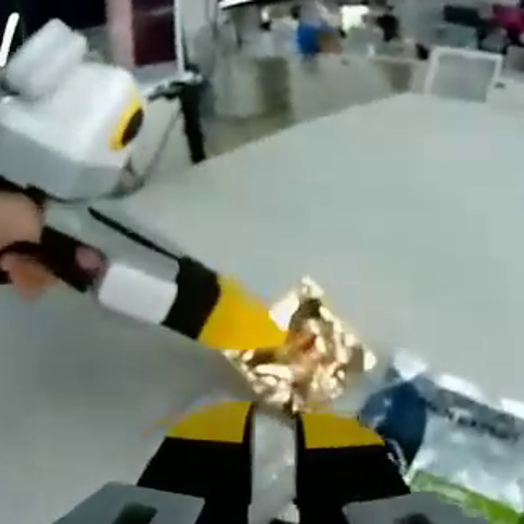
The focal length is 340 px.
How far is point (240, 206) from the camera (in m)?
0.381
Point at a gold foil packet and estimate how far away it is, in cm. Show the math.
Location: (296, 377)
Endpoints: (254, 394), (340, 322)
Apparent span = √((340 − 254)² + (394 − 322)²) = 112 px
Physical span ≈ 6.3 cm
Distance = focal length × physical span / apparent span = 340 × 6.3 / 112 = 19.1 cm
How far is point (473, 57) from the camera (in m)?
1.291
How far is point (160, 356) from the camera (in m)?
0.214
